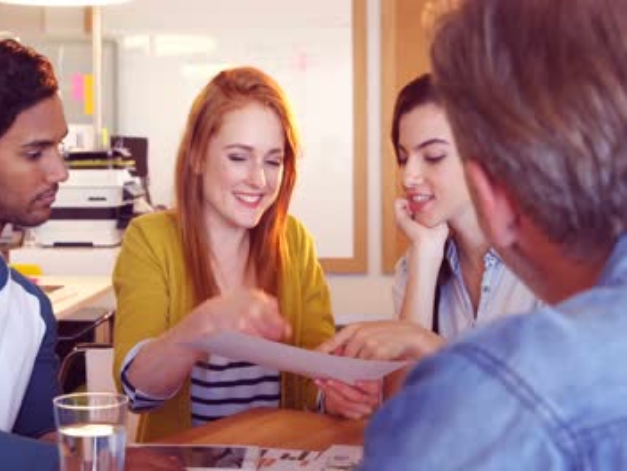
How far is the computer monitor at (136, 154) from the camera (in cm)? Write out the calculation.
Opposite edges: (140, 136), (140, 176)
Physical size ≈ 21.0 cm
Size in the image = 176 − 136 = 40 px
Focal length ≈ 1160 px
Distance = focal length × physical size / size in the image = 1160 × 21.0 / 40 = 609.0 cm
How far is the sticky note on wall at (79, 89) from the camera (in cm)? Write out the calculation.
Opposite edges: (78, 73), (77, 100)
Physical size ≈ 15.1 cm
Size in the image = √((78 − 77)² + (100 − 73)²) = 27 px
Distance = focal length × physical size / size in the image = 1160 × 15.1 / 27 = 648.7 cm
